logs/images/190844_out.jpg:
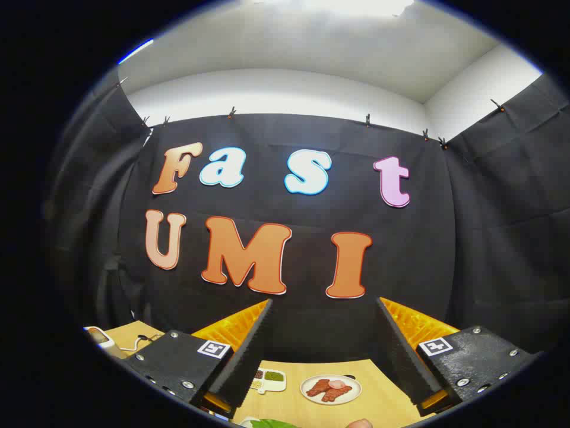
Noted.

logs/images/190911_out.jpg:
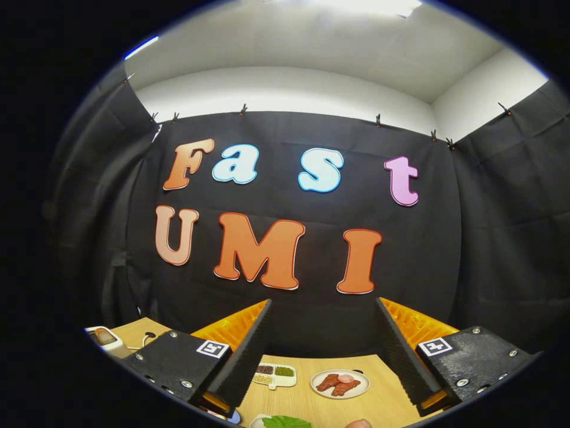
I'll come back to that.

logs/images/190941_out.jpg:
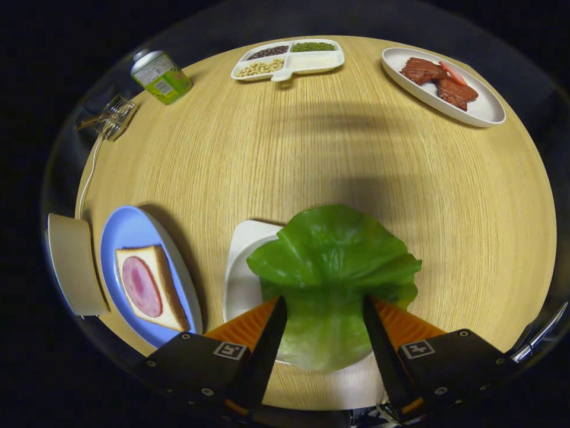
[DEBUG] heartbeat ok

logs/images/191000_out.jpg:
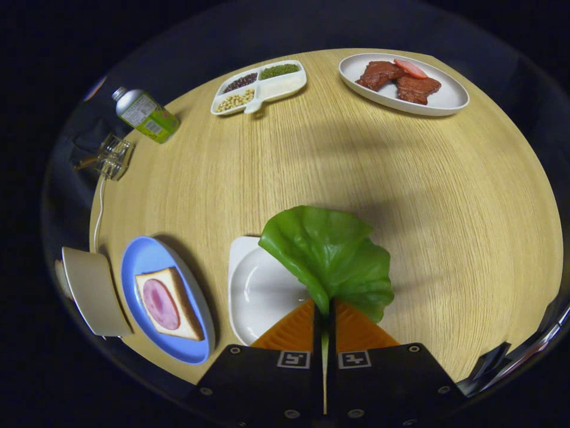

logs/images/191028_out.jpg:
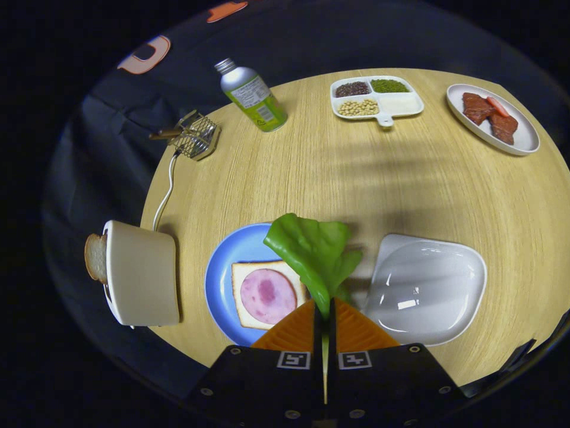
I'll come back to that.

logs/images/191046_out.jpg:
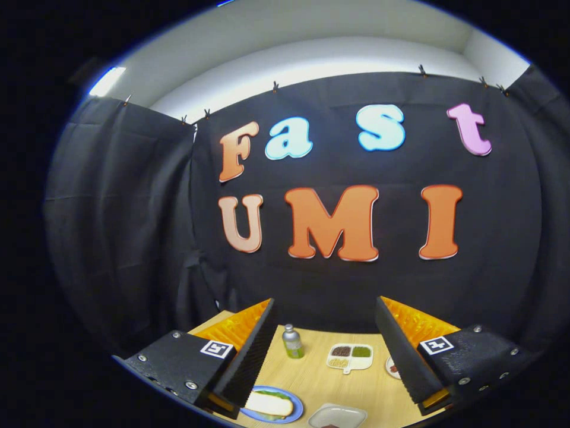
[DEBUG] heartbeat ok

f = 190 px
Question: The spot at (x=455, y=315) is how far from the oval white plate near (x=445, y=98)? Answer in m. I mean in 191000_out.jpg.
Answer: 0.310 metres

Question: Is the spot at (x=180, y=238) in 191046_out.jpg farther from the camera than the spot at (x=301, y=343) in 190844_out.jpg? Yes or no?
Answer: yes

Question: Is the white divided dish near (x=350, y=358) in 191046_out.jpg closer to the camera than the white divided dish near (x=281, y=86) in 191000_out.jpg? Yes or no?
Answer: no

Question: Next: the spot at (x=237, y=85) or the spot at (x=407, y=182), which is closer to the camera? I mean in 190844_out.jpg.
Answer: the spot at (x=407, y=182)

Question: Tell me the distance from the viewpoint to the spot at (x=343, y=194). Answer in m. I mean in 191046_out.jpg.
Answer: 0.665 metres

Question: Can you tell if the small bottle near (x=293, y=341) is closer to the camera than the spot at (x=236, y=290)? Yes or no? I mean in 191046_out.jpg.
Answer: yes

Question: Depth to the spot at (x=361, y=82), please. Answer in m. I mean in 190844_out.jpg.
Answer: 1.549 metres

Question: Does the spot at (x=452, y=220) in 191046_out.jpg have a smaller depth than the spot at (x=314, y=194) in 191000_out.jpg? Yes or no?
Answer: no

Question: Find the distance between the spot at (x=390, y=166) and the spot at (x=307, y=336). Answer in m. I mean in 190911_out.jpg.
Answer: 0.941 metres

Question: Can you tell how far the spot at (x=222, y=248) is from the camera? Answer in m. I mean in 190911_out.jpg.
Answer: 0.759 metres

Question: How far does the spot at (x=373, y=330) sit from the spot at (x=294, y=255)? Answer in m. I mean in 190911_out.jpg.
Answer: 0.485 metres

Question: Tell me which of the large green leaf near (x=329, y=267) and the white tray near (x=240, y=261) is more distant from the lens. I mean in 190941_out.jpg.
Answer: the white tray

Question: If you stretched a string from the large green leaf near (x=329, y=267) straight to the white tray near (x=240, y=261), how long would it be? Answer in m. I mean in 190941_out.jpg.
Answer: 0.072 metres

